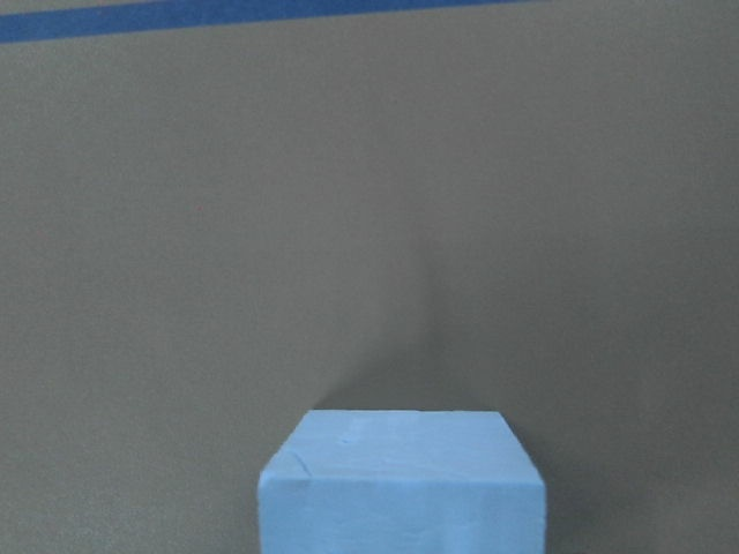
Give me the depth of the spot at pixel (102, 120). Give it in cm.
That's 18.5 cm.
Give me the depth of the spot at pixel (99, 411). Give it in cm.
That's 18.5 cm.
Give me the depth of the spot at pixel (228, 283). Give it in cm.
That's 18.2 cm.
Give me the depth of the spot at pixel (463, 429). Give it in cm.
That's 15.6 cm.
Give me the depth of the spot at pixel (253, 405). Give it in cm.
That's 18.1 cm.
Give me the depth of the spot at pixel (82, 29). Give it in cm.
That's 18.5 cm.
